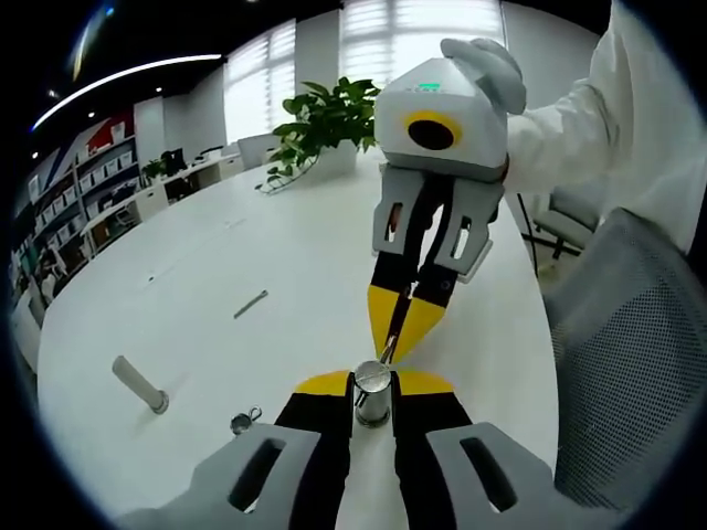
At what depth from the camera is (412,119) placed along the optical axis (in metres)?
0.092

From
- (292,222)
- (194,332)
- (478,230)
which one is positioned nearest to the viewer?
(478,230)

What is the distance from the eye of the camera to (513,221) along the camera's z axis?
46.0cm

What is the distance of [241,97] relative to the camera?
8.257 feet

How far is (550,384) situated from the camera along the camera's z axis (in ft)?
0.495

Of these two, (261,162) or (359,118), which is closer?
(359,118)

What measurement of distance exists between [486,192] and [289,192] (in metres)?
0.595

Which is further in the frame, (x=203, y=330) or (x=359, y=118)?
(x=359, y=118)

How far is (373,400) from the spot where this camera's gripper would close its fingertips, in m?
0.015

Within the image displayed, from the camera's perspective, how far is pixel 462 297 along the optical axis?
25.8 cm

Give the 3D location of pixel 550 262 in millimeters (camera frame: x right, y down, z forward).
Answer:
(1694, -66, 1694)

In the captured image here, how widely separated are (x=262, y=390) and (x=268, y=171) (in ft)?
2.104

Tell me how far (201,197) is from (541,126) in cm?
99.5

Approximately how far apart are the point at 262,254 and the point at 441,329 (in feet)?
0.920

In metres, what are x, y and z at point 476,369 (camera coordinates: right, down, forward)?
(0.097, 0.090, 0.180)

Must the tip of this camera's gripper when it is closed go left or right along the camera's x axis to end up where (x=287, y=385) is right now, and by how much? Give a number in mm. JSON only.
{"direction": "left", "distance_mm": 71}

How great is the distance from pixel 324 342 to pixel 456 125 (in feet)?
0.656

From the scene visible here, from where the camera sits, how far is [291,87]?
2.217 meters

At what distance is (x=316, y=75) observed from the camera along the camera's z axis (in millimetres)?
1965

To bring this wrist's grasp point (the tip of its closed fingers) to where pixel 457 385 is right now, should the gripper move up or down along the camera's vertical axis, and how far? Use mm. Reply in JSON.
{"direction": "down", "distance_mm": 39}

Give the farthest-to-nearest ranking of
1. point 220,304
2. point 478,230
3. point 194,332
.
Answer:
point 220,304
point 194,332
point 478,230

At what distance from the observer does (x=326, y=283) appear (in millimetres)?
281

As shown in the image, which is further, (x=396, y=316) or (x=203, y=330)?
(x=203, y=330)

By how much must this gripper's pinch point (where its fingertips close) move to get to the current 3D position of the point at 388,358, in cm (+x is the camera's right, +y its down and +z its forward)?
(1.1, 0.6, 4.5)

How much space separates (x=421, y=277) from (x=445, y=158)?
0.071 metres

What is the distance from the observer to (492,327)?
219 millimetres

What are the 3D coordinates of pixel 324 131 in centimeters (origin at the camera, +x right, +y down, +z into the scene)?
(-14.0, -43.1, 63.3)
